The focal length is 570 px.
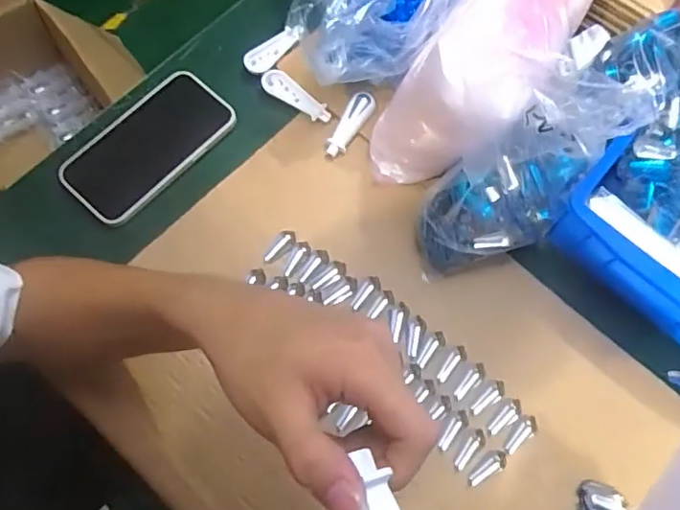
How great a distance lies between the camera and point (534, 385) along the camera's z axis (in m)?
0.511

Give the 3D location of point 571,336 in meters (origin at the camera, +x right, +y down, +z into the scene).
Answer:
(0.213, 0.075, 0.524)

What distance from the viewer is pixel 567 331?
52.5 centimetres

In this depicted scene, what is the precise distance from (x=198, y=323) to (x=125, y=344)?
0.388 feet

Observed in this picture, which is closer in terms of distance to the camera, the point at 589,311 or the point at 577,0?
the point at 577,0

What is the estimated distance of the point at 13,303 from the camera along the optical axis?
391 millimetres

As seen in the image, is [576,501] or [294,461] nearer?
[294,461]

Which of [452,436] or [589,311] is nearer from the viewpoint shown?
[452,436]

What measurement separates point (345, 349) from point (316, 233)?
29.2cm

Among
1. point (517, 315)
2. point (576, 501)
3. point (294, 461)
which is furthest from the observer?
point (517, 315)

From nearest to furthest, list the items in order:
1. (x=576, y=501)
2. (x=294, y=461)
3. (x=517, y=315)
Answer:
(x=294, y=461)
(x=576, y=501)
(x=517, y=315)

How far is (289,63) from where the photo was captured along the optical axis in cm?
59.4

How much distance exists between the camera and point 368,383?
9.39 inches

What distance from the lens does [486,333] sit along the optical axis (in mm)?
523

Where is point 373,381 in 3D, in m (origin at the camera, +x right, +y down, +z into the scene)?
(0.014, 0.053, 0.238)

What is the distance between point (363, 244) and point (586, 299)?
22.3cm

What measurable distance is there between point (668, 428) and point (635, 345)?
0.076 m

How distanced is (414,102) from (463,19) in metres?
0.073

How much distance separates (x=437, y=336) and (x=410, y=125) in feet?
0.611

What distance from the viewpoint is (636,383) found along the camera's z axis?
511mm

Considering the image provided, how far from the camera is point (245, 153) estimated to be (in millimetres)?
570

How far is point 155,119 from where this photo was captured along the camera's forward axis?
0.550 meters

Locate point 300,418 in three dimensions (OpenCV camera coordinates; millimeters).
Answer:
(-16, 66, 230)
